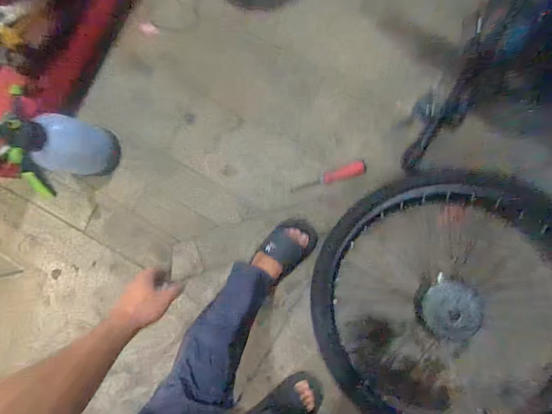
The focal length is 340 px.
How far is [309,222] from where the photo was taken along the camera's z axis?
90.6cm

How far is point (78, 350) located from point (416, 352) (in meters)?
0.792

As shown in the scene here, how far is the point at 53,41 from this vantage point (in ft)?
3.123

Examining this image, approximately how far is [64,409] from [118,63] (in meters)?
0.909

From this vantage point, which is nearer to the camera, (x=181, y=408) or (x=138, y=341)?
(x=181, y=408)

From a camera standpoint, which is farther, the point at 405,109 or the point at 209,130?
the point at 209,130

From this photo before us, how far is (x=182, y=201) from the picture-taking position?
980 millimetres

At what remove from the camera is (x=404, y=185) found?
33.00 inches

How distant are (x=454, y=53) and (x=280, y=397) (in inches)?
38.69

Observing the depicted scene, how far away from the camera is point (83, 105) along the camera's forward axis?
3.208 ft

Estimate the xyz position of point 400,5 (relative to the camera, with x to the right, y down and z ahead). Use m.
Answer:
(0.310, -0.503, 0.861)

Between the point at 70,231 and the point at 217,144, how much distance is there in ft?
1.644

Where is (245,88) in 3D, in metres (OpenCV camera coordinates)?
(-0.081, -0.319, 0.923)

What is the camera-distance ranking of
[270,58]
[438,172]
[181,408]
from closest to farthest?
1. [181,408]
2. [438,172]
3. [270,58]

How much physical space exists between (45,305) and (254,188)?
28.02 inches

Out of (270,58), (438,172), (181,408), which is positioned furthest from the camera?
(270,58)

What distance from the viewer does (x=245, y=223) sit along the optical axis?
3.125 ft

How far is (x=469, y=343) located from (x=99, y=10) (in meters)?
1.285

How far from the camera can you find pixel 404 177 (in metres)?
0.843

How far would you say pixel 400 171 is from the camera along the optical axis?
0.849m

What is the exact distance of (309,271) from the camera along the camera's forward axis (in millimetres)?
913

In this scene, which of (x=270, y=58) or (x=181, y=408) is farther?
(x=270, y=58)

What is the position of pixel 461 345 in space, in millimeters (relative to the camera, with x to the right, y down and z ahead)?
(450, 336, 834)
